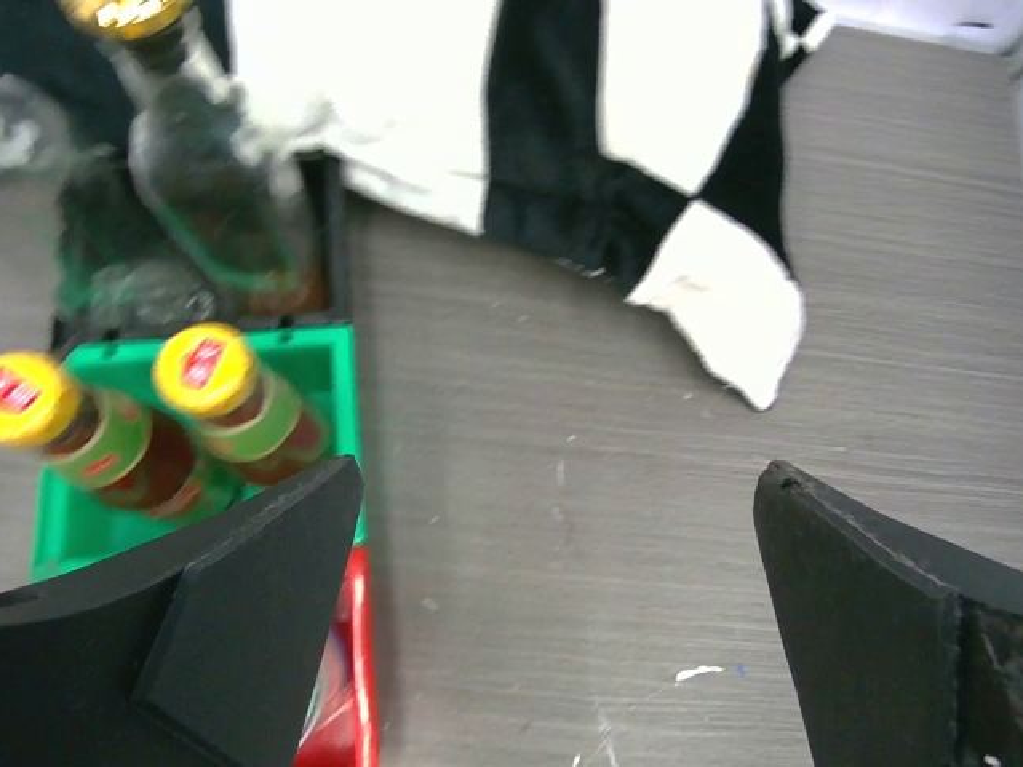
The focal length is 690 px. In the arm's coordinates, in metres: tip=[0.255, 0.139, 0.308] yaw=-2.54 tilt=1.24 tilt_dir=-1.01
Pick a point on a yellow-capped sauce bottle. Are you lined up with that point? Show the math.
Yellow-capped sauce bottle: pixel (112, 446)
Going straight down, the gripper lands at: (501, 592)
Offset right in the picture ≈ -0.165 m
Offset up in the picture ≈ 0.043 m
Picture right, in the arm's axes = (cos(yaw), sin(yaw)) = (cos(-2.54), sin(-2.54)) = (-0.824, -0.566)
Picture up, in the arm's axes = (-sin(yaw), cos(yaw)) = (0.566, -0.824)
Move = offset right * picture right + offset up * picture up = -0.165 * (-0.824, -0.566) + 0.043 * (0.566, -0.824) = (0.160, 0.058) m
Goal = tip + move = (0.255, 0.139) + (0.160, 0.058) = (0.415, 0.197) m
Distance to move = sqrt(0.160^2 + 0.058^2) = 0.170 m
Lined up (within 0.02 m)? 0.170 >= 0.02, so no
